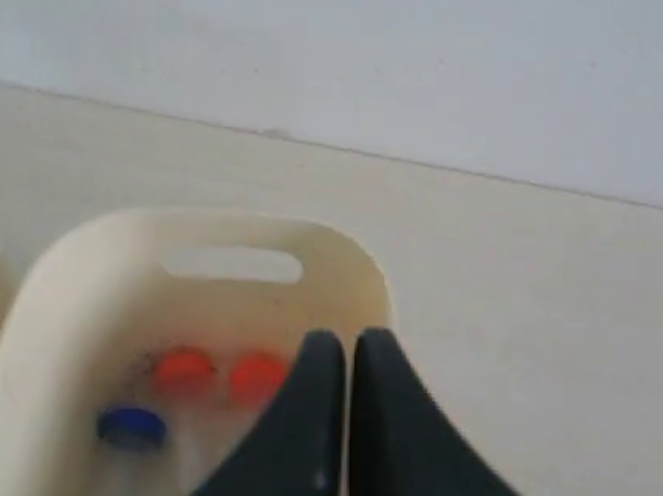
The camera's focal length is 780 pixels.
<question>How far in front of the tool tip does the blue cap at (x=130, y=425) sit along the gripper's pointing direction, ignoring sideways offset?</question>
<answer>27.3 centimetres.</answer>
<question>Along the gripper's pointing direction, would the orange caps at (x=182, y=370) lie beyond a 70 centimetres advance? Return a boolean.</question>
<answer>False</answer>
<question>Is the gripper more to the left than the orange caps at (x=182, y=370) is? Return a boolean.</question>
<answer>False</answer>
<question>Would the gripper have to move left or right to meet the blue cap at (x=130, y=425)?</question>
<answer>Left.</answer>
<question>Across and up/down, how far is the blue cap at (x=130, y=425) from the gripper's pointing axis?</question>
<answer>12.6 centimetres to the left and 21.8 centimetres down.</answer>
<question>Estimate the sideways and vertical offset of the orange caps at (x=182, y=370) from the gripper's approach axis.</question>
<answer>10.3 centimetres to the left and 20.7 centimetres down.</answer>
